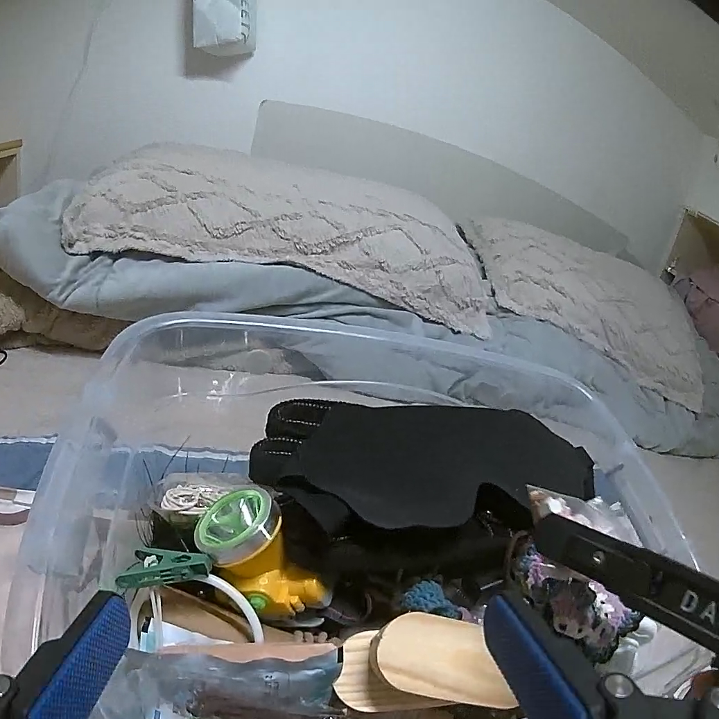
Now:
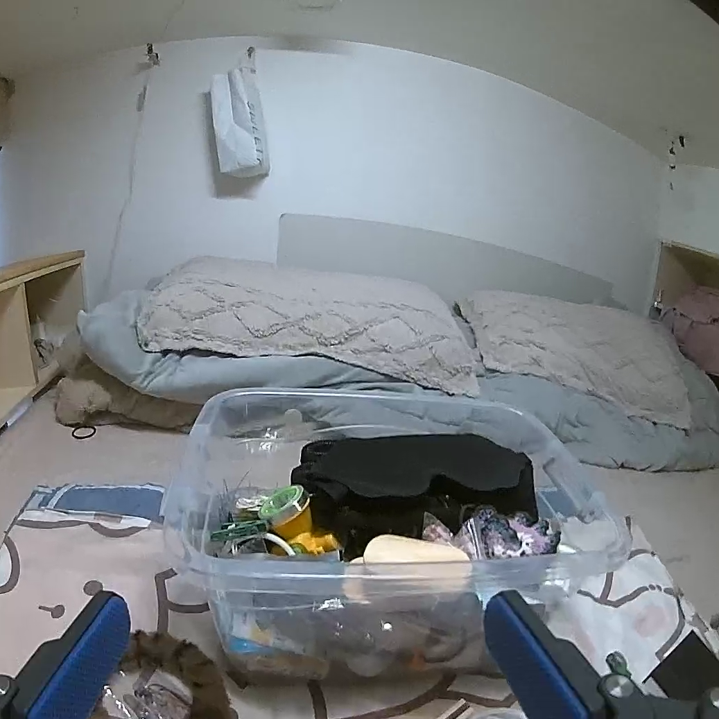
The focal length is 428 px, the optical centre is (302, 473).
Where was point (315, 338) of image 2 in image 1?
[292, 243]
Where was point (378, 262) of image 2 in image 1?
[374, 166]
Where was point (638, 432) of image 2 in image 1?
[649, 407]
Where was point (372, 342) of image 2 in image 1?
[366, 256]
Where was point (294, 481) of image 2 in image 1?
[255, 472]
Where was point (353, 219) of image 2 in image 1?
[350, 114]
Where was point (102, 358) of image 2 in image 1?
[12, 263]
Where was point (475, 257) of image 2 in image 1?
[487, 178]
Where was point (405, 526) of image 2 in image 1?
[430, 569]
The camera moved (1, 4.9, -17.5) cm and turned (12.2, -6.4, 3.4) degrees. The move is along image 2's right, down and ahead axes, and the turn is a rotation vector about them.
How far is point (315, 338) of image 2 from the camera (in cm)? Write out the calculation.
Match in image 1: (292, 243)
Lens distortion: too large to triangulate
Depth by eye ~ 77.6 cm
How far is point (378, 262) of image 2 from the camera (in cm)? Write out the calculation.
Match in image 1: (374, 166)
Lens distortion: too large to triangulate
Depth by eye ~ 107.5 cm
